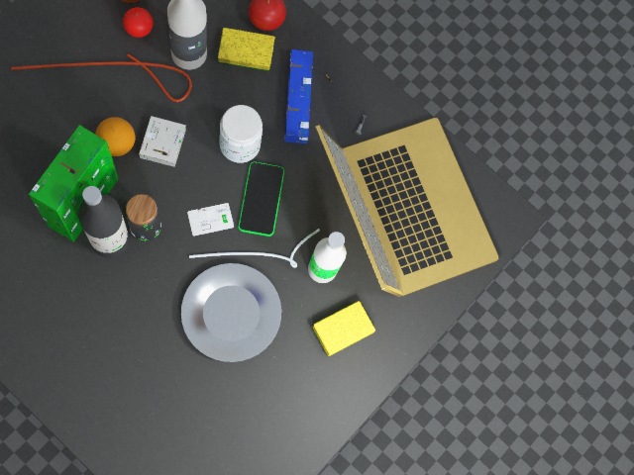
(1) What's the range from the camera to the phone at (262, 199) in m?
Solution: 1.96 metres
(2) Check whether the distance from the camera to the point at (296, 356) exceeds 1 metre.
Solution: yes
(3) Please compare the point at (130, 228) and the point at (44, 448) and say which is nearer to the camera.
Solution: the point at (130, 228)
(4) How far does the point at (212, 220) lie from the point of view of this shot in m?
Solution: 1.95 metres
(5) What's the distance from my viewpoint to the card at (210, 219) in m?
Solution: 1.95 metres
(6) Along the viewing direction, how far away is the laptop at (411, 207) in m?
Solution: 1.99 metres
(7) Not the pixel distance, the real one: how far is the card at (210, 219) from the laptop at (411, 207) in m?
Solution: 0.42 metres
